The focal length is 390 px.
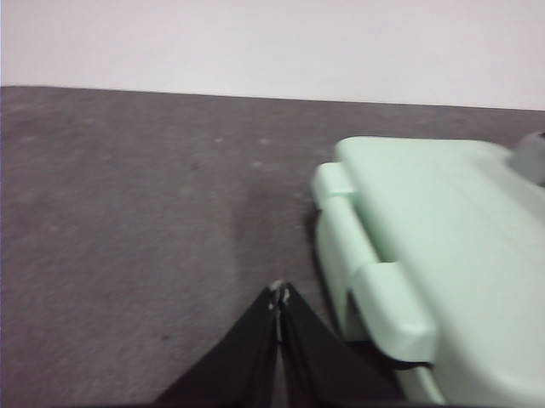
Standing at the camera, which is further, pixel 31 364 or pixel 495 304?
pixel 31 364

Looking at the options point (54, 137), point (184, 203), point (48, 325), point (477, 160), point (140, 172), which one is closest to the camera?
point (48, 325)

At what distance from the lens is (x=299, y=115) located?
645mm

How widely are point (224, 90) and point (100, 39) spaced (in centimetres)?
20.8

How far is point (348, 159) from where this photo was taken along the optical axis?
0.319 metres

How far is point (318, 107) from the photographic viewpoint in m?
0.690

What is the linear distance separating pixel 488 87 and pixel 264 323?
0.819 metres

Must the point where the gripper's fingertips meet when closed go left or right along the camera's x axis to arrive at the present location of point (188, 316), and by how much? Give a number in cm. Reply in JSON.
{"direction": "left", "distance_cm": 6.5}

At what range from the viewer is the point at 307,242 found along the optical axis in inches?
14.06

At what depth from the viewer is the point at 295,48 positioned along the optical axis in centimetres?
66.6

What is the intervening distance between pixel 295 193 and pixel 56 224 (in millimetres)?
234

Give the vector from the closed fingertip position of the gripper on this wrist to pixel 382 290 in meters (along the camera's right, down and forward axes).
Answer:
(0.054, 0.016, 0.082)

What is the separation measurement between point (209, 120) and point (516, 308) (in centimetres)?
49.4

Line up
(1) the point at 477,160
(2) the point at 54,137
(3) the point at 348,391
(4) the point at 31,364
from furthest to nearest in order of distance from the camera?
(2) the point at 54,137
(1) the point at 477,160
(4) the point at 31,364
(3) the point at 348,391

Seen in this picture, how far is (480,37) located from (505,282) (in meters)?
0.652

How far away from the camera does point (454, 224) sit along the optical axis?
0.798 ft

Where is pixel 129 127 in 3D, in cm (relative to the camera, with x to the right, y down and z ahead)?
(-20.7, -10.6, 53.8)

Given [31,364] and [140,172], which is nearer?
[31,364]

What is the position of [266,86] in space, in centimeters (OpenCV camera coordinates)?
(-2.1, -21.3, 69.6)

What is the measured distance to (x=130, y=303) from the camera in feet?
0.920

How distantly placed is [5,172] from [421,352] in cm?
43.6

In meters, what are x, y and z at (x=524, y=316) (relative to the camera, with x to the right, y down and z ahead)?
(0.115, 0.053, 0.182)

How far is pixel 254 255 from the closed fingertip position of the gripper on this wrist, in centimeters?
21.4

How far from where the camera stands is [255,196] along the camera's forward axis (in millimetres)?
415

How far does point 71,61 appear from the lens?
630 mm

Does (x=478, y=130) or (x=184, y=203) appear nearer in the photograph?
(x=184, y=203)

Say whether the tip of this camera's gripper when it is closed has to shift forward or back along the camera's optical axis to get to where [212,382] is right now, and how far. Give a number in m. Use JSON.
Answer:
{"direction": "back", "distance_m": 0.051}
